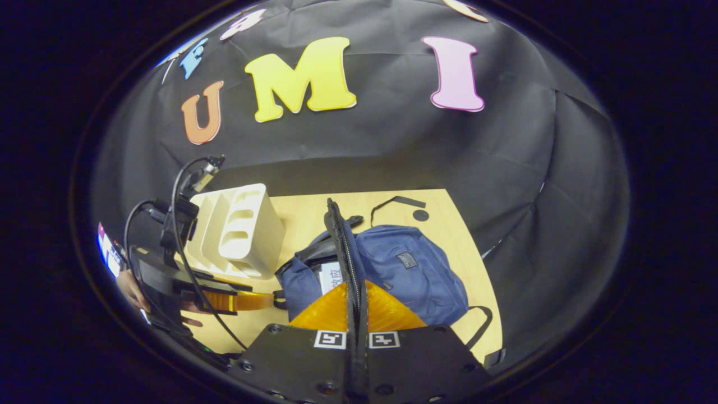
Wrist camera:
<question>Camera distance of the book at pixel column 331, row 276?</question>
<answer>~0.432 meters</answer>
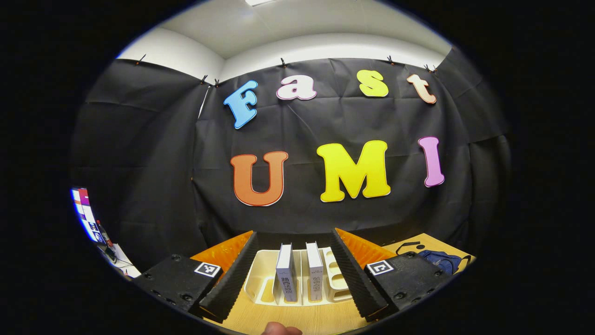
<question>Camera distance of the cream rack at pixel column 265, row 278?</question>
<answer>~0.397 meters</answer>
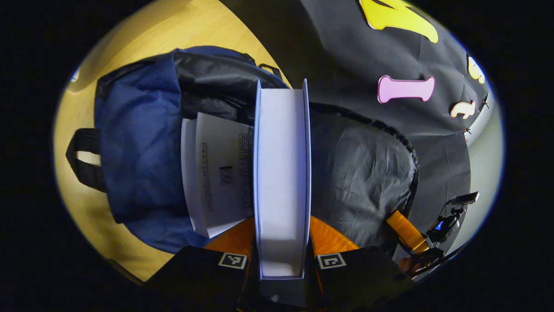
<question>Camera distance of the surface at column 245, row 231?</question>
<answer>~0.105 meters</answer>
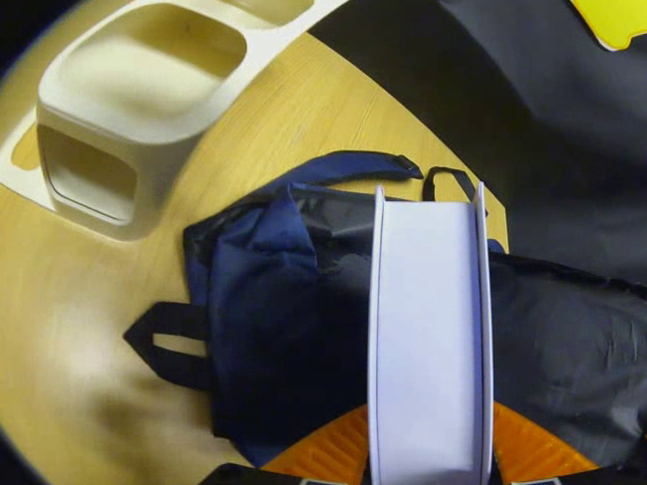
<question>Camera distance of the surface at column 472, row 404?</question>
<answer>~0.079 meters</answer>
